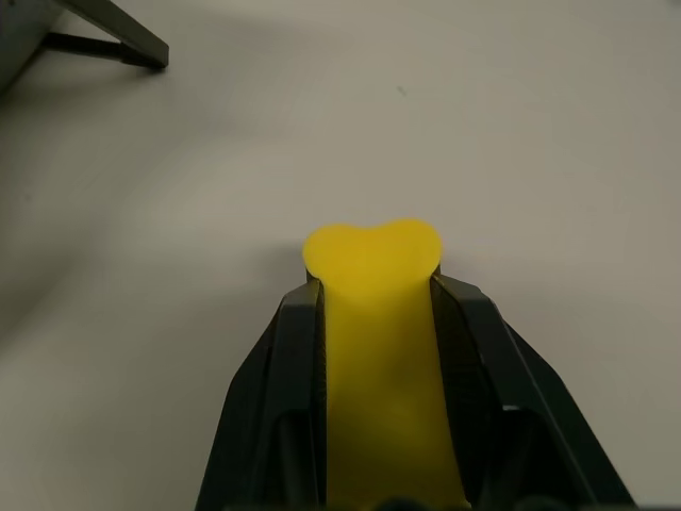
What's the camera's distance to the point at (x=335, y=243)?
0.10 meters
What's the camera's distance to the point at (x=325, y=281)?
0.10 meters
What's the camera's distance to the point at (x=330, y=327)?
0.09 meters
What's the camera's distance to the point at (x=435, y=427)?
0.08 meters
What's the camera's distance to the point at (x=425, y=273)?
0.10 meters
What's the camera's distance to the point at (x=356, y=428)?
0.08 meters
